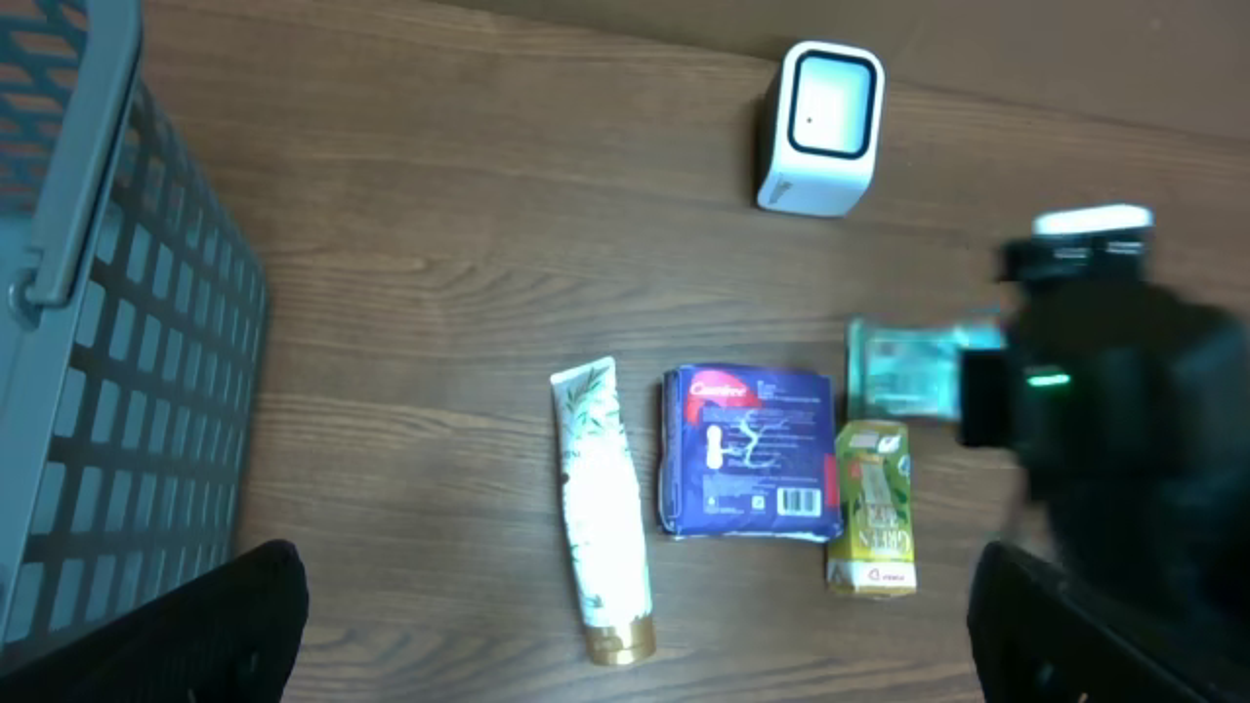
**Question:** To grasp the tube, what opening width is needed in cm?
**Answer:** It's about 5.4 centimetres across.

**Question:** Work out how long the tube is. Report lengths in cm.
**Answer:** 21.1 centimetres.

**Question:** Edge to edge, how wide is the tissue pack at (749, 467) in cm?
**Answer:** Roughly 12.6 centimetres.

